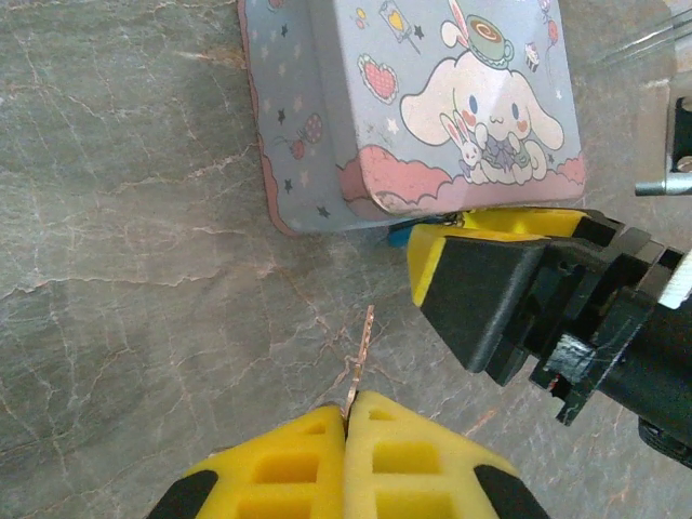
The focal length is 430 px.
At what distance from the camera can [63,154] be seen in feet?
0.516

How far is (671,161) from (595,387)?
0.261 feet

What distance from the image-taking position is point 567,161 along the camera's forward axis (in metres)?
0.237

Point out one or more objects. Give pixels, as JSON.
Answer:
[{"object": "thin brass-brown metal key", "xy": [363, 351]}]

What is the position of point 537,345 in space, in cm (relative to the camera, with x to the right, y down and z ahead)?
(7.5, 3.2, 16.1)

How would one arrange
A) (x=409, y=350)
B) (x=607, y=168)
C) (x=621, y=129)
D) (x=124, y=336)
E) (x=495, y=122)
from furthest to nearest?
1. (x=621, y=129)
2. (x=607, y=168)
3. (x=409, y=350)
4. (x=495, y=122)
5. (x=124, y=336)

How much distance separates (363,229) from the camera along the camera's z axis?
241 mm

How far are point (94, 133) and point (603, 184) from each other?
0.467 meters

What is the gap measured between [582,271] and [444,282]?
0.050m

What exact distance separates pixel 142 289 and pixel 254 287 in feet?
0.160

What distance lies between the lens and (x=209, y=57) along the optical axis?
0.641 ft

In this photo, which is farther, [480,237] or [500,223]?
[500,223]

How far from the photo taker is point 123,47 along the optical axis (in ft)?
0.569

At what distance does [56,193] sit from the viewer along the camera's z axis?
15.5 centimetres

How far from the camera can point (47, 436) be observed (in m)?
0.147

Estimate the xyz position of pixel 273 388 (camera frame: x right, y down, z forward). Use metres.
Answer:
(-0.032, 0.060, 0.199)

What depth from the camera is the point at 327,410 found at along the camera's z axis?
0.085 m

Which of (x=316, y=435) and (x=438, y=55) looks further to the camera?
(x=438, y=55)
